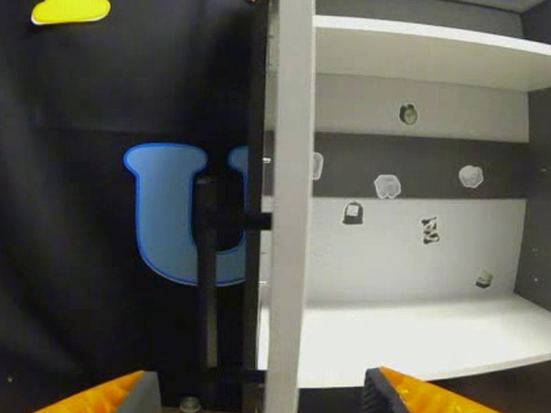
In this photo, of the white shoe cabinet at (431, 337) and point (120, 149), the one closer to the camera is the white shoe cabinet at (431, 337).
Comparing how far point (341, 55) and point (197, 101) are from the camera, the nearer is point (341, 55).
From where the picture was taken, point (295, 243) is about 171 mm away.
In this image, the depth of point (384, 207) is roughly 702 mm.
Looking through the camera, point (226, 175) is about 738 mm away.
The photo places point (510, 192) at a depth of 707 mm.
